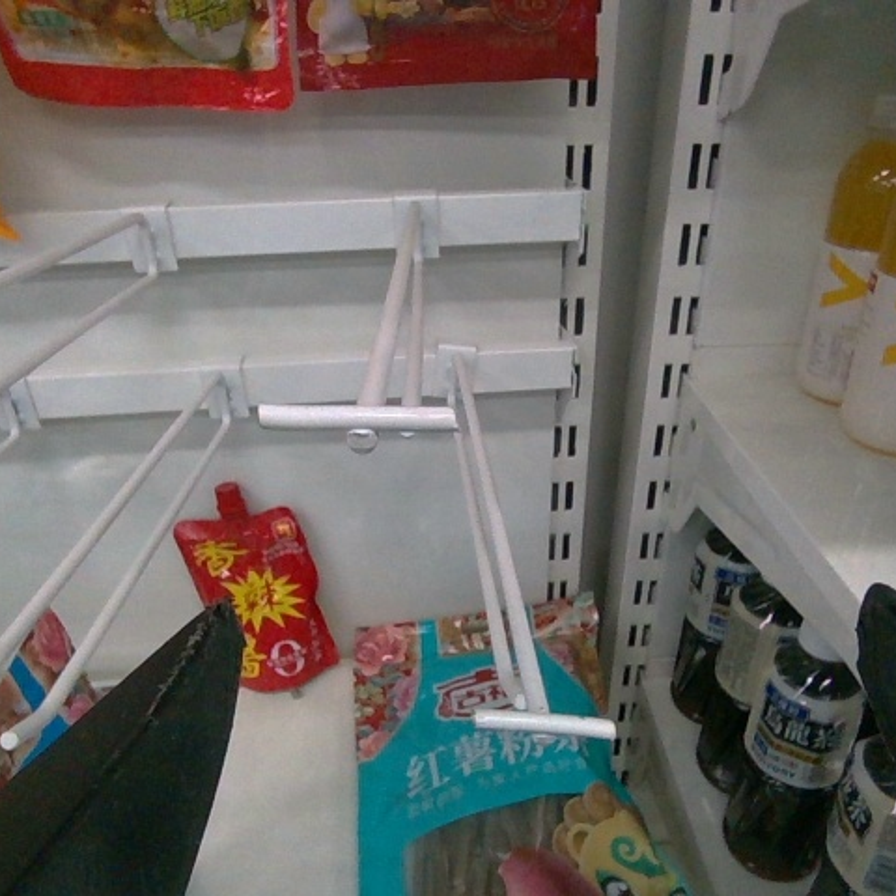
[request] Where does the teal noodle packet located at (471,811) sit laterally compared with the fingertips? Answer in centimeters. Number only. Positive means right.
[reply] -1.4
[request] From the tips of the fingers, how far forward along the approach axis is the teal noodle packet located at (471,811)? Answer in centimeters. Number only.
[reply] 21.4
